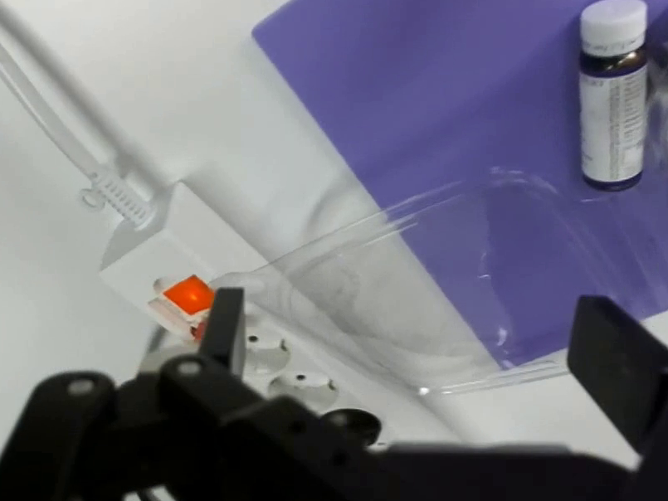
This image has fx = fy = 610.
the bottle seen at (612, 100) distance from the surface at (335, 138) ... 11.7 centimeters
dist the surface at (385, 346) to the surface at (52, 233) ... 20.2 centimeters
range to the bottle seen at (612, 100) ... 25.7 centimeters
sensor-to-surface at (52, 233) distance ... 31.4 centimeters
